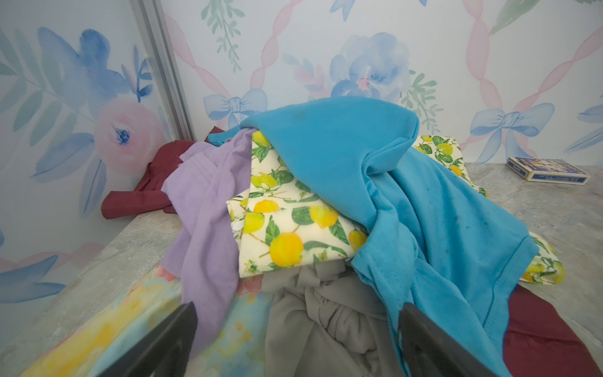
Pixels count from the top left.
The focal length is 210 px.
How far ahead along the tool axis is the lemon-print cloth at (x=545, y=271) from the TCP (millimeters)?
Roughly 91 mm.

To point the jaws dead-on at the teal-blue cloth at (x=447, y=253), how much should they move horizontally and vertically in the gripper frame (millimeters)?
To center the teal-blue cloth at (x=447, y=253) on the tool axis, the gripper moves 151 mm right and 55 mm down.

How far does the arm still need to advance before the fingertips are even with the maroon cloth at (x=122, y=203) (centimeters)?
It's 21.2 cm.

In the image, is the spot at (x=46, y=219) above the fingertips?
Yes.

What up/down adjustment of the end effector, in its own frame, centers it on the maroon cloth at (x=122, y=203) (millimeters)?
The up/down move of the end effector in its own frame that lines it up with the maroon cloth at (x=122, y=203) is 63 mm down.

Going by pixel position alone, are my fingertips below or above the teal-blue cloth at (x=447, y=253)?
The fingertips appear below the teal-blue cloth at (x=447, y=253) in the photo.

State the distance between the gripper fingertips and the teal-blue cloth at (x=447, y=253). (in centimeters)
It's 18.9 cm.

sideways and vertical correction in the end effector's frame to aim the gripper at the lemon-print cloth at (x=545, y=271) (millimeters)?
In the tool frame, pointing the fingers straight at the lemon-print cloth at (x=545, y=271) calls for a shift of 250 mm right and 71 mm down.

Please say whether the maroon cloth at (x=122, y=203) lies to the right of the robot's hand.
no

